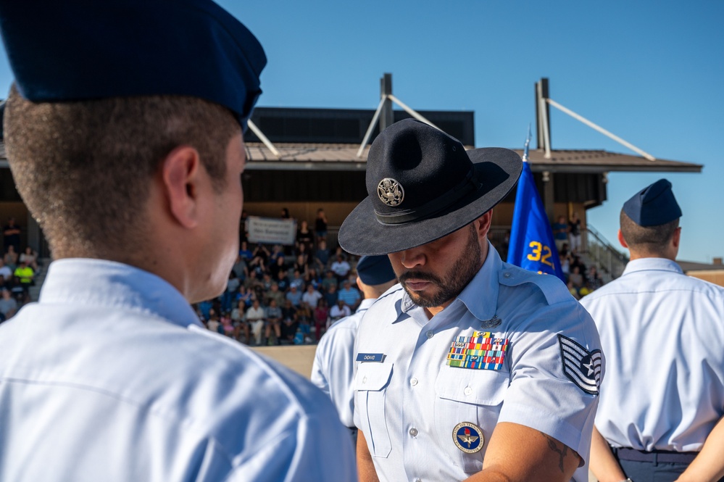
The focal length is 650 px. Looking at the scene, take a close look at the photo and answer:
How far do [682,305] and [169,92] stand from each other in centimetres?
287

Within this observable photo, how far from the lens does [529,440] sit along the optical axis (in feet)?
5.70

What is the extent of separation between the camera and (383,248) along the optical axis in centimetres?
212

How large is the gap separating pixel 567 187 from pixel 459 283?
23.2 meters

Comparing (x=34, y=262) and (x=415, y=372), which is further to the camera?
(x=34, y=262)

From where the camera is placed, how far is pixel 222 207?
40.0 inches

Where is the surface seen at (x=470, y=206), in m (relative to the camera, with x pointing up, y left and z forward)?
(0.11, -0.35, 2.09)

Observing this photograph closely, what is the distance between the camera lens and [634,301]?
10.7ft

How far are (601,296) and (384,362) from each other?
158 centimetres

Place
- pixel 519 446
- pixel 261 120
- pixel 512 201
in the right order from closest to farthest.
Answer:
pixel 519 446 → pixel 512 201 → pixel 261 120

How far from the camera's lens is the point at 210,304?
16.5m

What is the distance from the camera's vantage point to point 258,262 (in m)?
18.3

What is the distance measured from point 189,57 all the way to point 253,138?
27.8 m

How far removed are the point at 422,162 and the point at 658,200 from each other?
5.81 feet

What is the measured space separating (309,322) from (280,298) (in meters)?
1.05

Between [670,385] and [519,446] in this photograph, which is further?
[670,385]

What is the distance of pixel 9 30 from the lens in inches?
36.6

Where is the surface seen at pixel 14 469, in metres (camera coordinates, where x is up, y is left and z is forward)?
(-0.28, 0.43, 0.81)

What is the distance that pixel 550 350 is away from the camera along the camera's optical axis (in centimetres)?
186

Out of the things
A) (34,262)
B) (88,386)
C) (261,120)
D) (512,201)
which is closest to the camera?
(88,386)

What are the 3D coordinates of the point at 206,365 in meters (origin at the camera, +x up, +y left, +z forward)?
(-0.16, 0.20, 0.81)

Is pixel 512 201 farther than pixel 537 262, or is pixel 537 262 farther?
pixel 512 201

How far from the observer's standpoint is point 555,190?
2408 cm
